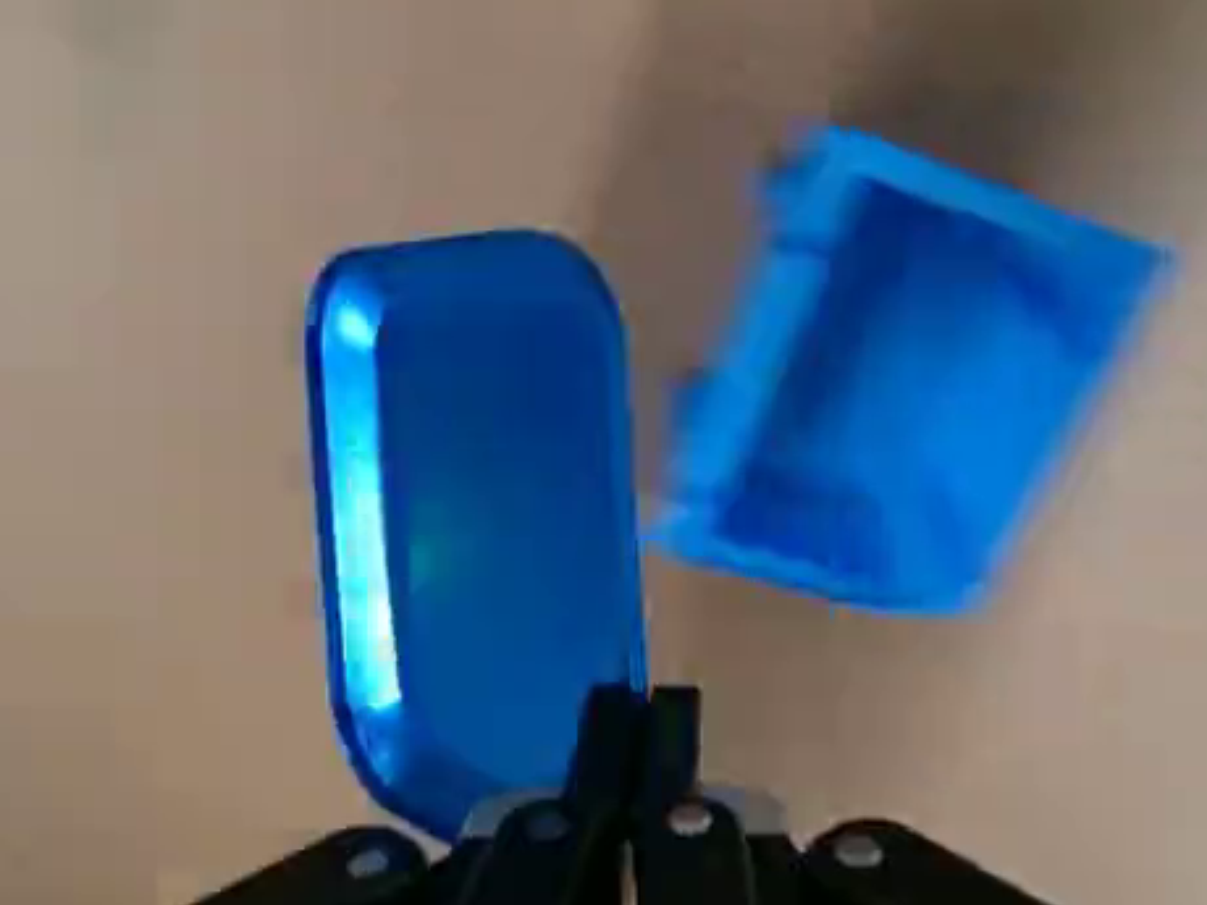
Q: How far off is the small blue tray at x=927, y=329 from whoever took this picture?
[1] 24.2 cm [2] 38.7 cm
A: 2
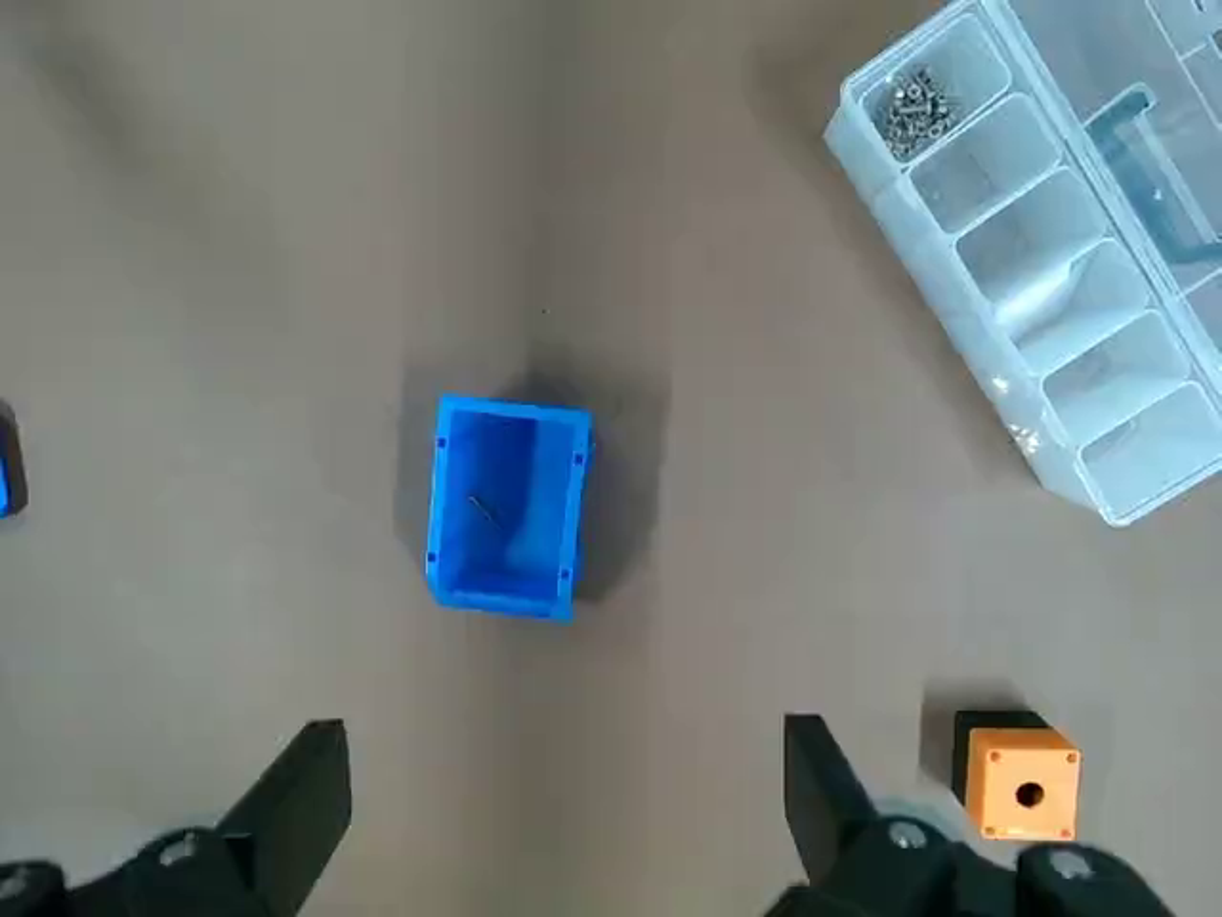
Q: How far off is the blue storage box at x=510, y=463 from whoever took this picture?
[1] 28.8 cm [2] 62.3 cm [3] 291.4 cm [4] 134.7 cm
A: 2
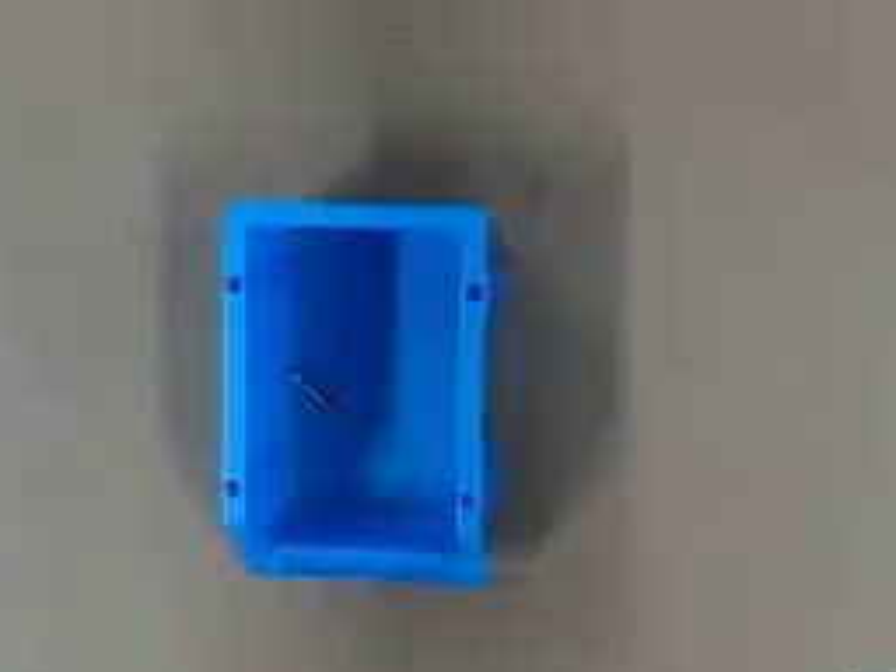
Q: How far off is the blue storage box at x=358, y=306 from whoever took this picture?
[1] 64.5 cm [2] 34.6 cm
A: 1
